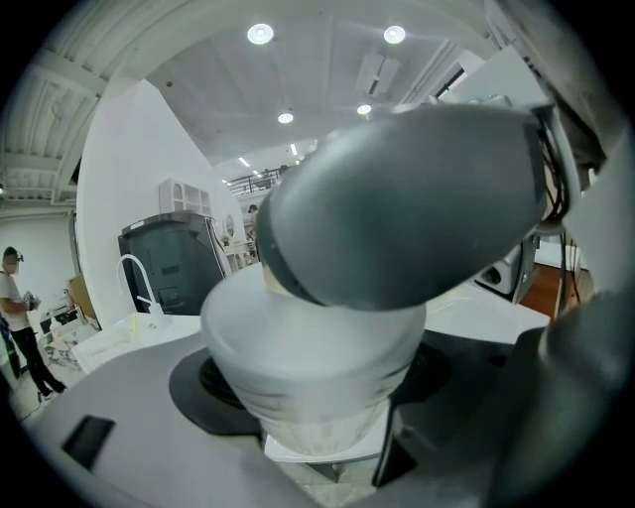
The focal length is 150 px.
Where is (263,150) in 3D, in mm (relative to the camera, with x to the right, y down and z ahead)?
(-2096, -3992, 5026)

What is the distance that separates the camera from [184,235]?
2.273ft

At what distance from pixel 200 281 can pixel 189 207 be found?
6.027 feet

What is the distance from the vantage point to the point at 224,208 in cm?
310.5

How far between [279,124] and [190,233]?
555.5 centimetres

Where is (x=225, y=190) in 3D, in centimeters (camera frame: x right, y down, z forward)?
(-230.8, -154.9, 329.9)

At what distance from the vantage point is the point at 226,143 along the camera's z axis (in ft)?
14.072

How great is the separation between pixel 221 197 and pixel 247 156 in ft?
10.983

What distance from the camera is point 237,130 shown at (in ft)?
13.023

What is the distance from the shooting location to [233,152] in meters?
4.711

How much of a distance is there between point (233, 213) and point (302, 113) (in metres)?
4.042

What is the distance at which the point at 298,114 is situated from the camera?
13.000 ft

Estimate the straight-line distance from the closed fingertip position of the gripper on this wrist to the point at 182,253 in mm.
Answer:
959

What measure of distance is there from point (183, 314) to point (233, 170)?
21.638ft

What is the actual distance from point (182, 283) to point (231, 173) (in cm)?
655.7

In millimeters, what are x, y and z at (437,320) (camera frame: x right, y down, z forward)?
(380, 219, 376)

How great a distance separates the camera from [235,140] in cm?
429.1

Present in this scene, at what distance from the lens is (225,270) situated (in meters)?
1.080

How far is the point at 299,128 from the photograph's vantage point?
4.490 metres
